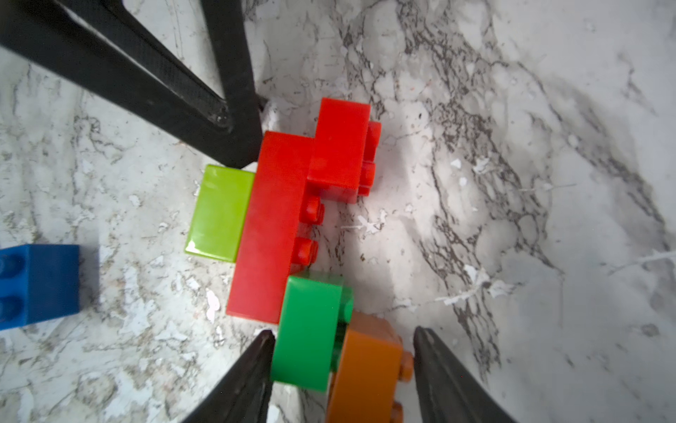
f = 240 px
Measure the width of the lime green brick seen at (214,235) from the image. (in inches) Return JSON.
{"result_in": 0.8}

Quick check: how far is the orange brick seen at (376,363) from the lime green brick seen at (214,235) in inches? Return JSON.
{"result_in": 2.7}

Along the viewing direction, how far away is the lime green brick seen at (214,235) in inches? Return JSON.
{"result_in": 3.4}

